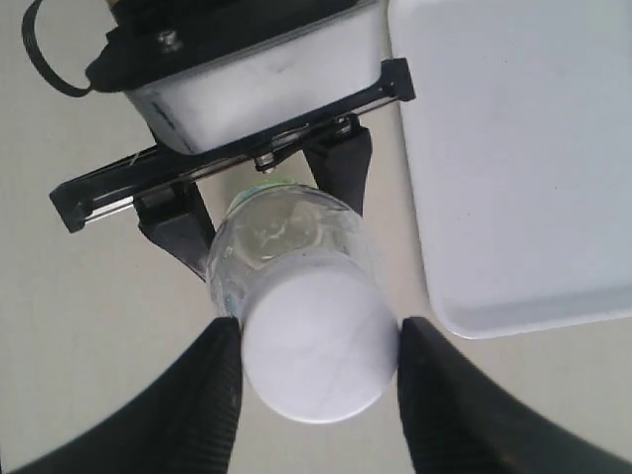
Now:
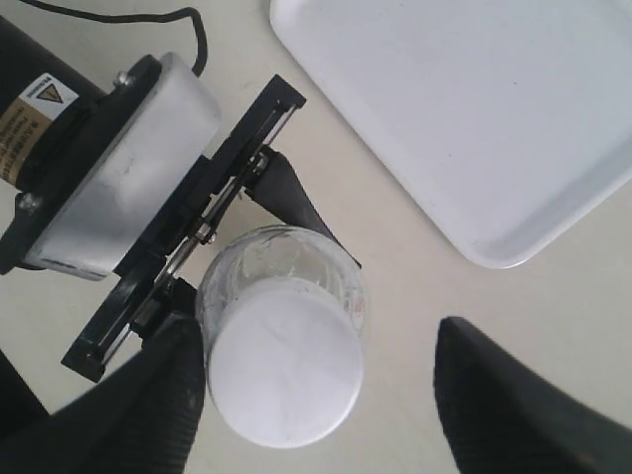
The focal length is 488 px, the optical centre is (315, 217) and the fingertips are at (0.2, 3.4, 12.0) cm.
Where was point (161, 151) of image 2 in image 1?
[315, 73]
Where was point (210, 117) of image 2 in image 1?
[373, 69]
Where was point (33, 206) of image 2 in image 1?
[171, 46]
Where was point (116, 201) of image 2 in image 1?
[253, 93]
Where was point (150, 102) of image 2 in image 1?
[342, 21]
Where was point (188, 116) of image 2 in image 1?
[360, 55]
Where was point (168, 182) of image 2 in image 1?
[298, 107]
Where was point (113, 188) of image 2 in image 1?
[258, 79]
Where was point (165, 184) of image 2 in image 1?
[295, 107]
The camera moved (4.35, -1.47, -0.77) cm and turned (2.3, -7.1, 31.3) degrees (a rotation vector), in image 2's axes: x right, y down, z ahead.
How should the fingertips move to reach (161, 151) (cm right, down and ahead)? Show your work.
Same point in image 1: (315, 73)
Lens distortion: small
Without the rotation = (315, 73) rotated by (-2.3, 7.1, -31.3) degrees = (303, 98)
Shift in x = 303 − 161 = 142 px
Pixels from centre = 303 − 315 = -12 px
Depth = (focal length × move right − pixels from centre × move ahead) / shift = (488 × 4.35 − (-12) × (-0.77)) / 142 = (2122.8 − 9.24) / 142 = 2113.56 / 142 = 14.9 cm
Right of the camera = (x − centre x) × depth / focal length = (161 − 315) × 14.9 / 488 = -4.7 cm
Down from the camera = (y − centre y) × depth / focal length = (151 − 217) × 14.9 / 488 = -2.0 cm
From the fingertips = (right, down, depth) − fingertips = (-4.7, -2.0, 14.9) − (0.2, 3.4, 12.0) = (-4.9, -5.4, 2.9) cm
Between the fingers? no
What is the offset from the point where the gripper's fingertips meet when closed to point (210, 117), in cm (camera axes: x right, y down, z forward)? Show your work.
Same point in image 1: (373, 69)
Lens distortion: small
Without the rotation = (373, 69) rotated by (-2.3, 7.1, -31.3) degrees = (350, 63)
Shift in x = 350 − 210 = 140 px
Pixels from centre = 350 − 315 = 35 px
Depth = (focal length × move right − pixels from centre × move ahead) / shift = (488 × 4.35 − 35 × (-0.77)) / 140 = (2122.8 − (-26.95)) / 140 = 2149.75 / 140 = 15.4 cm
Right of the camera = (x − centre x) × depth / focal length = (210 − 315) × 15.4 / 488 = -3.3 cm
Down from the camera = (y − centre y) × depth / focal length = (117 − 217) × 15.4 / 488 = -3.2 cm
From the fingertips = (right, down, depth) − fingertips = (-3.3, -3.2, 15.4) − (0.2, 3.4, 12.0) = (-3.5, -6.6, 3.4) cm
Between the fingers? no
